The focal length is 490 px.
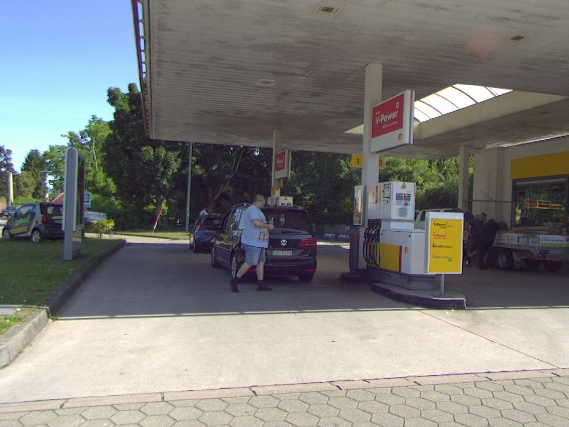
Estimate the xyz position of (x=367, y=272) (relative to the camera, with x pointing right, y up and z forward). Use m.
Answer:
(1.77, -1.20, 10.44)

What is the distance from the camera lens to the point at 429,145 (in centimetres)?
2338

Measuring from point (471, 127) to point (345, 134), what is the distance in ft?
17.3

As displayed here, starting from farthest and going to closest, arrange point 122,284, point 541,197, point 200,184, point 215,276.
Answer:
point 200,184 > point 541,197 > point 215,276 > point 122,284

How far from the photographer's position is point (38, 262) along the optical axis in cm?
1047

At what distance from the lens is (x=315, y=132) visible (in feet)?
69.5

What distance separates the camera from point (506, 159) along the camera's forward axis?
2119 cm

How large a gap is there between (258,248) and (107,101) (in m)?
32.2

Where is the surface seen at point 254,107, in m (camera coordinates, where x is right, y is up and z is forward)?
(-1.03, 3.45, 16.52)

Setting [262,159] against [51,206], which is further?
[262,159]

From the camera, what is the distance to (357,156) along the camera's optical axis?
11.3 meters

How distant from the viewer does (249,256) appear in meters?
9.05

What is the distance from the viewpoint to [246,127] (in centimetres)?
2020

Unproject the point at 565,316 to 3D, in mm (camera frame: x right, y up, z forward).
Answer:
(4186, -1475, 7427)

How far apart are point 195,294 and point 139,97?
9646 mm

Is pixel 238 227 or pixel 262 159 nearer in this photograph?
pixel 238 227

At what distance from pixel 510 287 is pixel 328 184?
26997 mm

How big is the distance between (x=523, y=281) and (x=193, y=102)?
10.9 m

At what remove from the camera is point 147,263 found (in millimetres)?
12299

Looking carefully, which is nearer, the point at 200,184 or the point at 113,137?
the point at 113,137

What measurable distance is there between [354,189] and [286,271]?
259 centimetres

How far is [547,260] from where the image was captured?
592 inches

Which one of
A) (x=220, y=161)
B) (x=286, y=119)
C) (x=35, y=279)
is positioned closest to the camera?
(x=35, y=279)
